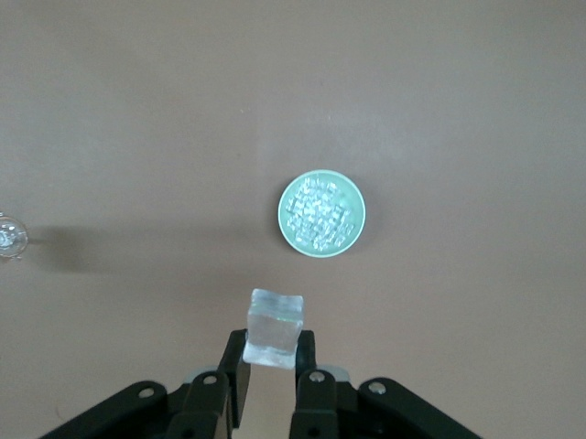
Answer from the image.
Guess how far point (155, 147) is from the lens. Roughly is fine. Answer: 58 centimetres.
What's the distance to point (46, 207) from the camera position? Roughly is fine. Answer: 60 centimetres.
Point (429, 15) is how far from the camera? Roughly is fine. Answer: 56 centimetres.
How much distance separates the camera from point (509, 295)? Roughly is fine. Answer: 61 centimetres.
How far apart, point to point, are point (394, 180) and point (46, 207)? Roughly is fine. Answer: 59 centimetres.
